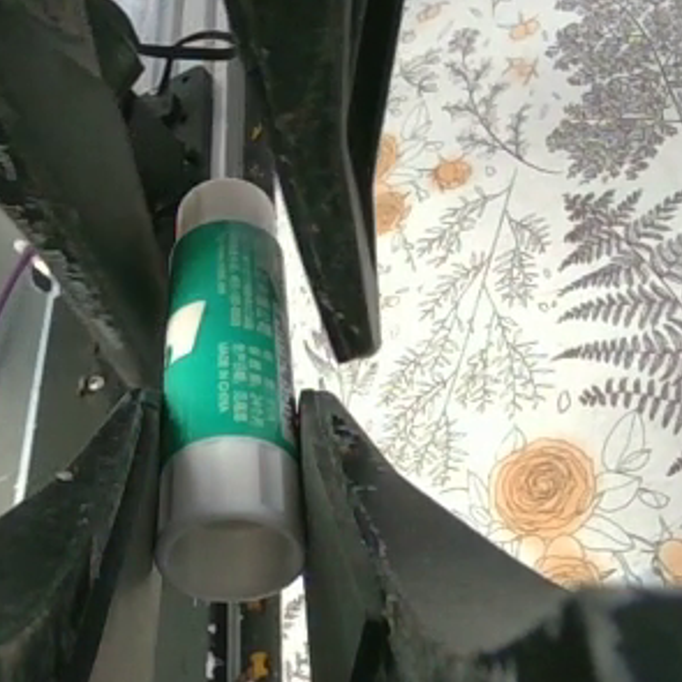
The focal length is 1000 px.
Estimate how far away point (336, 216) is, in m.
0.141
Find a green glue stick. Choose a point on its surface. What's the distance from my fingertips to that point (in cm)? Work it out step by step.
Where the fingertips would meet: pixel (233, 409), depth ≈ 14.9 cm
Green glue stick: pixel (225, 347), depth ≈ 14.2 cm
Forward = object depth − fingertip depth = 14.2 − 14.9 = -0.7 cm
Right of the fingertips ≈ -0.1 cm
Down from the fingertips ≈ -1.0 cm
Distance = √(forward² + right² + down²) = √((-0.7)² + (-0.1)² + (-1.0)²) = 1.2 cm
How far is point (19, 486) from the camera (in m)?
0.533
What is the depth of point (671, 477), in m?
0.346
